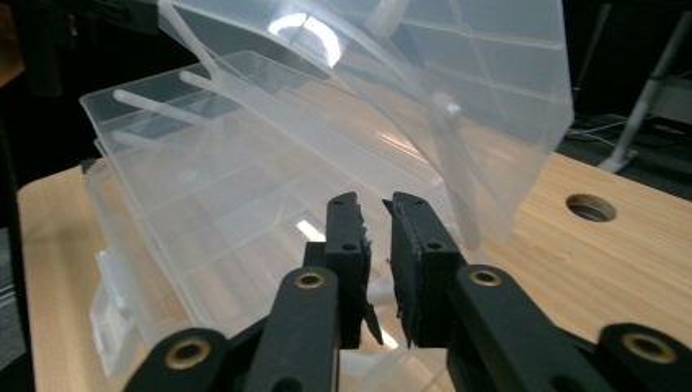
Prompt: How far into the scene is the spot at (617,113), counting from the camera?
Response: 1.79 metres.

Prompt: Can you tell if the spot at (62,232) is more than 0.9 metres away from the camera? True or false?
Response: False.

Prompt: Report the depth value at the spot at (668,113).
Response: 1.34 metres.

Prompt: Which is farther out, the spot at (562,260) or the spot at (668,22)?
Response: The spot at (668,22).

